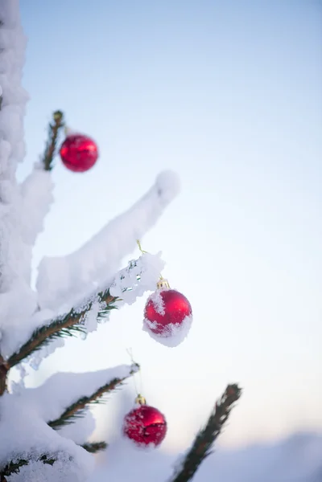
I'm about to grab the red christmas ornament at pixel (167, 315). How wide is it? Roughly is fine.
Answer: ~56 mm
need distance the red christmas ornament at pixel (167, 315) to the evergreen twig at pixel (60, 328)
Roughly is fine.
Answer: ~136 mm
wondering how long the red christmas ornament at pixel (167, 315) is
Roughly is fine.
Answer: ~79 mm
